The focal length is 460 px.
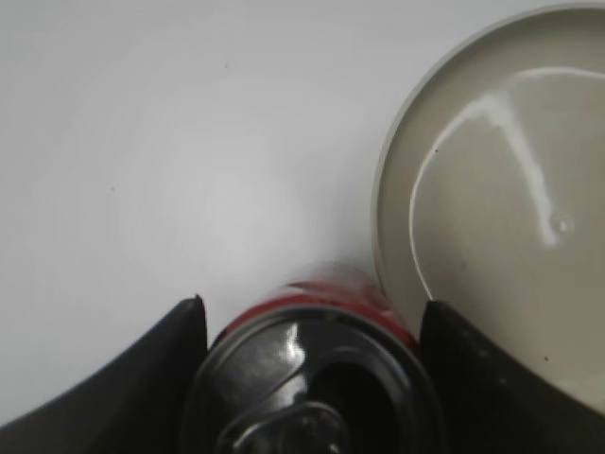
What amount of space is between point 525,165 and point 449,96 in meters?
0.05

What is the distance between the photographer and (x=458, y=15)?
0.744ft

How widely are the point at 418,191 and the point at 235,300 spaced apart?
3.98 inches

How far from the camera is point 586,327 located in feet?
0.68

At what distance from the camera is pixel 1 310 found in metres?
0.23

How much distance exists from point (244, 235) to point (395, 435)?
14.5cm

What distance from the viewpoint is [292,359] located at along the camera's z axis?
95 millimetres

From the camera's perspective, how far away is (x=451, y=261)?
0.21m

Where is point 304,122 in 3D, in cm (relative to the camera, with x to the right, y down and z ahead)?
(0.0, -4.5, 22.7)

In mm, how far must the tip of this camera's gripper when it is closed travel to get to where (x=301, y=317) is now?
25

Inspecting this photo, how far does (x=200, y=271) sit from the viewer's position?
225 mm

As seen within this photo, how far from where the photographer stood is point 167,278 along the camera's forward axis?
0.23 m

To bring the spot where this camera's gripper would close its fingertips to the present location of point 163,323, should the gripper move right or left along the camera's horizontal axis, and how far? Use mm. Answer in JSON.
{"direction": "left", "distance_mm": 34}

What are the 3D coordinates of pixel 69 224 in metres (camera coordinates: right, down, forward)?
(-0.116, 0.005, 0.230)

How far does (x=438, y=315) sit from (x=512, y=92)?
0.484ft

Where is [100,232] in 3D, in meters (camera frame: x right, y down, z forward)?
(-0.100, 0.009, 0.229)

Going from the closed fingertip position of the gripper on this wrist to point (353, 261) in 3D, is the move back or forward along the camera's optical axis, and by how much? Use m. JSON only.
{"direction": "forward", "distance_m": 0.102}

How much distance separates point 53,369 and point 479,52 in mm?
247

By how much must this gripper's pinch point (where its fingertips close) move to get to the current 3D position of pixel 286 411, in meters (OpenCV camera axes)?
(-0.006, 0.006, -0.029)

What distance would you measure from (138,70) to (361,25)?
113 mm

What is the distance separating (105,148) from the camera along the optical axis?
0.760ft

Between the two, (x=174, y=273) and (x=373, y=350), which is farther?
(x=174, y=273)

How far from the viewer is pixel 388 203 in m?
0.22

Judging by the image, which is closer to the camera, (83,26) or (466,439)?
(466,439)
